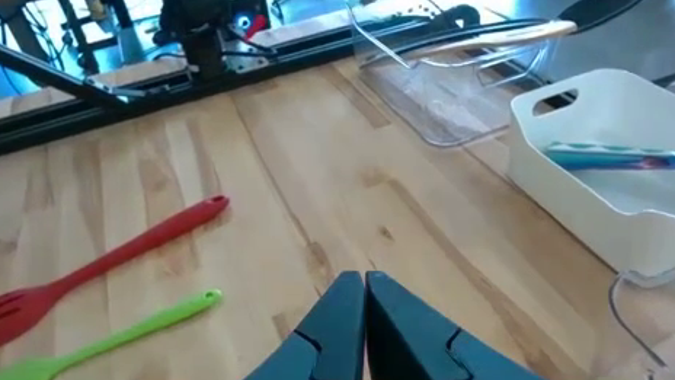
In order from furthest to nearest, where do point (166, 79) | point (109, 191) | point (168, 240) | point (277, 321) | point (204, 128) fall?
point (166, 79)
point (204, 128)
point (109, 191)
point (168, 240)
point (277, 321)

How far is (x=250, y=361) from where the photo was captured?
0.358 m

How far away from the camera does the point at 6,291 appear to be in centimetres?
43.6

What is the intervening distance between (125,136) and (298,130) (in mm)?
238

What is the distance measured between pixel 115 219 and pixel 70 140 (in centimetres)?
20.9

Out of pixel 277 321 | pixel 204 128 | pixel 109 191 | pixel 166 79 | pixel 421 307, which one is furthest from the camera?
pixel 166 79

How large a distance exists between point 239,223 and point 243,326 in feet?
0.417

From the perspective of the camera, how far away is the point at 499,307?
1.236 ft

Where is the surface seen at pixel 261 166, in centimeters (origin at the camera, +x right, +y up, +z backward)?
(-8.9, 2.7, -55.4)

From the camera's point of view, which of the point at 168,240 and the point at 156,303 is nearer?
the point at 156,303

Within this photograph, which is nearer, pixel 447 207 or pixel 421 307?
pixel 421 307

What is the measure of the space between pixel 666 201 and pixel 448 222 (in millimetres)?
196

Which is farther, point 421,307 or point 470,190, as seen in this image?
point 470,190

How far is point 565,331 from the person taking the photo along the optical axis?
0.355 m

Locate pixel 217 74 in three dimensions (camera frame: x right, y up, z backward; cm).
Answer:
(-17.5, 16.7, -69.8)

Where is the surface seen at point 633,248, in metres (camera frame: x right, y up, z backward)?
(0.226, -0.045, -0.364)

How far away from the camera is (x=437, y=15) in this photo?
75.7 cm

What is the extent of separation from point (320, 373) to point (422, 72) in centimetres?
66.2

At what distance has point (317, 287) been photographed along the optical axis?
1.340ft

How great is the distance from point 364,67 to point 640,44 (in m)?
2.546

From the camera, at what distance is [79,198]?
0.539 meters

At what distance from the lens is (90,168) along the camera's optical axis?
1.919 ft

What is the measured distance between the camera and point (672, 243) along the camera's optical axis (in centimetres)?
34.4
